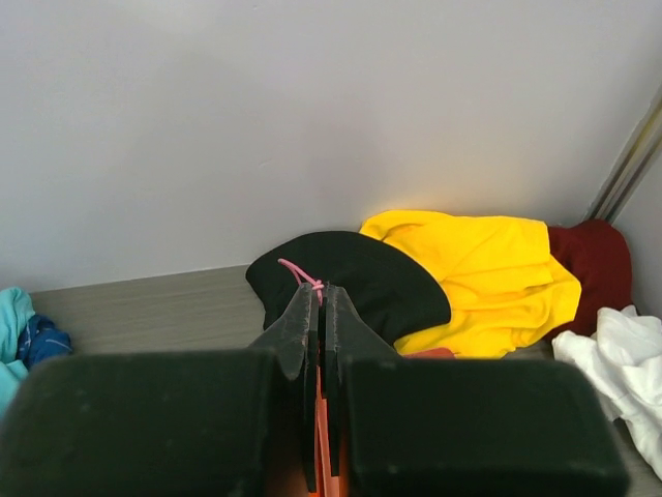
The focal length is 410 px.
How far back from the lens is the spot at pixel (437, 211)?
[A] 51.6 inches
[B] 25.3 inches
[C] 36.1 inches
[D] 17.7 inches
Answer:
[B] 25.3 inches
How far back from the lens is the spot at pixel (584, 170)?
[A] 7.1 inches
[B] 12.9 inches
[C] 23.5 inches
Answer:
[C] 23.5 inches
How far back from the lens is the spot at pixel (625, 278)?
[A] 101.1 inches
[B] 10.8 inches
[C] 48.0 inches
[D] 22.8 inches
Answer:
[D] 22.8 inches
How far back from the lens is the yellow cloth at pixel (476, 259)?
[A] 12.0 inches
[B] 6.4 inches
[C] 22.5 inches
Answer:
[C] 22.5 inches
